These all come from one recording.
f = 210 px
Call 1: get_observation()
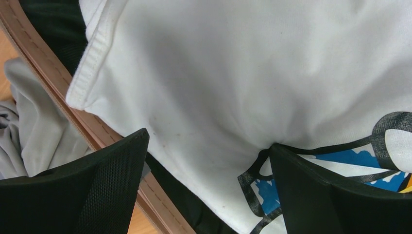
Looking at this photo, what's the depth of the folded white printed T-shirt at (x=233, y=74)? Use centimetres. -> approx. 12.7 cm
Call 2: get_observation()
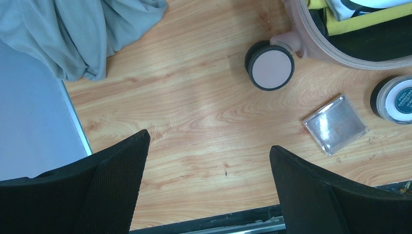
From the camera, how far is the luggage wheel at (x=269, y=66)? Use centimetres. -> approx. 24.8 cm
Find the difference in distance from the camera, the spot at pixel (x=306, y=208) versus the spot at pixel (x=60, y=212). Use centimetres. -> approx. 2.9 cm
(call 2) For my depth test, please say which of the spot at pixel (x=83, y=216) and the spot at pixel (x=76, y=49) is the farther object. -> the spot at pixel (x=76, y=49)
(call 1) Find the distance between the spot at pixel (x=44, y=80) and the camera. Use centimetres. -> approx. 15.3 cm
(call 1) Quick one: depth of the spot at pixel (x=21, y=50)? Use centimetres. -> approx. 15.0 cm
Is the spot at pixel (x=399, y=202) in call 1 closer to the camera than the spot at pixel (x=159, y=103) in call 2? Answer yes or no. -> yes
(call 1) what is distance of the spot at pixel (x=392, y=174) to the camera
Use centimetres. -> approx. 11.3 cm
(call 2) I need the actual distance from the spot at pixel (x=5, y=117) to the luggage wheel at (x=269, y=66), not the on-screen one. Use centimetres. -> approx. 36.1 cm
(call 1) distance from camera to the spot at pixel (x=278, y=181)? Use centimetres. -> approx. 12.8 cm
